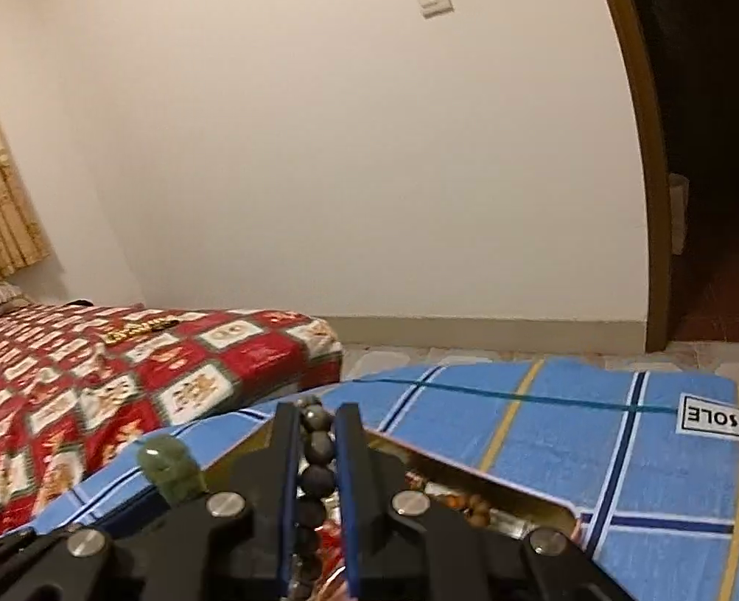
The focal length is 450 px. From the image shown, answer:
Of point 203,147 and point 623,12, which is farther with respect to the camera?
point 203,147

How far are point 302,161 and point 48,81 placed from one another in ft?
5.30

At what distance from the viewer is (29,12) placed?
1.52 m

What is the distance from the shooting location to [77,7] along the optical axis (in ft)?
4.73

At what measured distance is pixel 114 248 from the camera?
212.9 cm

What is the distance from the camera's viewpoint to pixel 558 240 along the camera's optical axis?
1151mm

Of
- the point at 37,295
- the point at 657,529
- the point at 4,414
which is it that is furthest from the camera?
the point at 37,295

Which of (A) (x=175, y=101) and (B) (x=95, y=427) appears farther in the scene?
(A) (x=175, y=101)

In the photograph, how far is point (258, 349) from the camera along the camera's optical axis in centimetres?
52.7

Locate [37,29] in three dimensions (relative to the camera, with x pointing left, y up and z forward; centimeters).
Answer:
(169.9, 147.8, 158.8)

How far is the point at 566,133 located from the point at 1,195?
2249 millimetres

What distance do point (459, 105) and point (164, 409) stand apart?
1015 mm

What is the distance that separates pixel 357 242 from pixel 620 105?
90.3 cm

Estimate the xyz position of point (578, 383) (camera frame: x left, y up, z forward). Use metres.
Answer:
(-0.139, -0.054, 0.273)

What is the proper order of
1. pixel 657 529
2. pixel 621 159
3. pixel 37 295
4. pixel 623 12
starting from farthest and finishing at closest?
pixel 37 295 > pixel 621 159 > pixel 623 12 > pixel 657 529

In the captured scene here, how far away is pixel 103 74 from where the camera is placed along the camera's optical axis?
5.162ft

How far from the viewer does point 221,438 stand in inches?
12.88

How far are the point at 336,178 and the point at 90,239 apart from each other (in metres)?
1.50

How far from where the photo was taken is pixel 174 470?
16.1cm

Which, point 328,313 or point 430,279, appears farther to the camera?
point 328,313

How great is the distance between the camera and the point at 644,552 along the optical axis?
16.1 centimetres

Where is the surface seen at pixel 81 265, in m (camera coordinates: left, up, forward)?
(1.487, 0.190, 2.001)

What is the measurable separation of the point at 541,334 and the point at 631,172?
554 millimetres
